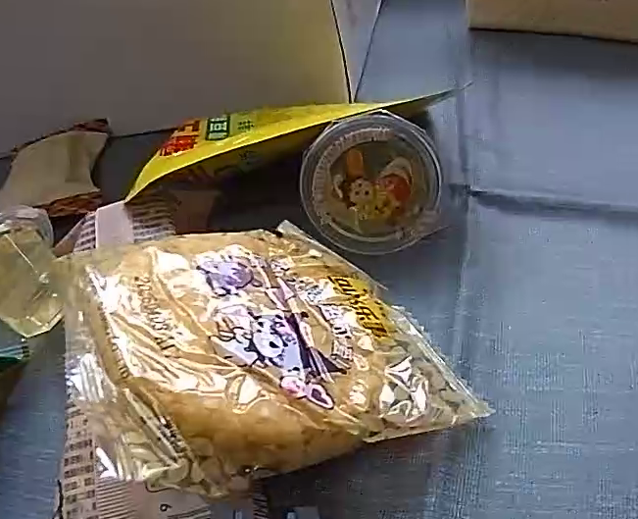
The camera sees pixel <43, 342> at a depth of 0.202m.
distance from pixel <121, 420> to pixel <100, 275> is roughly 0.042m
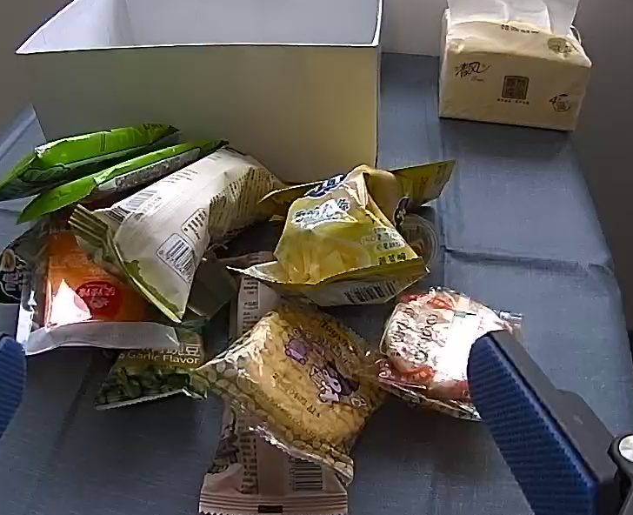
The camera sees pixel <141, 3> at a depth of 0.516m.
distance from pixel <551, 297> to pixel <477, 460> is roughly 0.127m
